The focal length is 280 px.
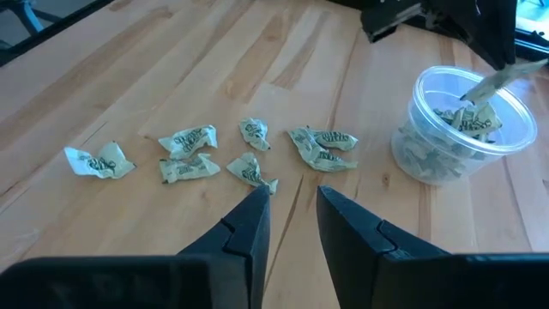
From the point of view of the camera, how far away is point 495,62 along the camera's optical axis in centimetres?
23.3

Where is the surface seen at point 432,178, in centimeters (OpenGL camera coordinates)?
(16.3, -2.5, -28.2)

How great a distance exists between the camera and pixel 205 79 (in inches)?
13.61

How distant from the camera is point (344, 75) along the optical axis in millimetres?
388

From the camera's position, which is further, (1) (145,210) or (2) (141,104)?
(2) (141,104)

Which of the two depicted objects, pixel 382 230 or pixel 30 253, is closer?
pixel 382 230

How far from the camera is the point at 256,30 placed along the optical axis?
42.8 centimetres

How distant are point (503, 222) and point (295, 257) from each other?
0.217 metres

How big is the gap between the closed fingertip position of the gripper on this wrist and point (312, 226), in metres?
0.148

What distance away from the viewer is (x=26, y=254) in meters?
0.204

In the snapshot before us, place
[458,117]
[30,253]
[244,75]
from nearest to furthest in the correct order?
[30,253]
[458,117]
[244,75]

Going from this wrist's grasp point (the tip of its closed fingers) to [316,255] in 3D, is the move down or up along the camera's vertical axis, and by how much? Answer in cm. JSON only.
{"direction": "down", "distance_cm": 6.7}

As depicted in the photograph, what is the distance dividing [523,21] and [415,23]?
242mm

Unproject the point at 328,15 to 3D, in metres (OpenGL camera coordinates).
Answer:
(0.098, 0.243, -0.491)

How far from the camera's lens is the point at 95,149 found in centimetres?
26.5

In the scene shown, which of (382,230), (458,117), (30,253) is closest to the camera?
(382,230)

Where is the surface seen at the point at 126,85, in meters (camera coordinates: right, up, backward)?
(-0.169, 0.078, -0.322)

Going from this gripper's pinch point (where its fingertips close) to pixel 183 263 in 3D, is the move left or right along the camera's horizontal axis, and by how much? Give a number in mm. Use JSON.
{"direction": "left", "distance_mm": 22}

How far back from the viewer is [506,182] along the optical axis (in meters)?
0.309

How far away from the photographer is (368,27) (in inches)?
9.77

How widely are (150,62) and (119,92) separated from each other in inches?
2.45

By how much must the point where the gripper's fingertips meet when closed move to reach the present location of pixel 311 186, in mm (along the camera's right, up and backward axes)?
(28, -14, -163)

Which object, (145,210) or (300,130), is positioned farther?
(300,130)

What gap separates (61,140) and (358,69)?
37.1 centimetres

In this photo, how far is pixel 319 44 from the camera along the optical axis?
0.428m

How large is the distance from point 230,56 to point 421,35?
34.8 centimetres

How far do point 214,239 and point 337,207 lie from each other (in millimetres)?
39
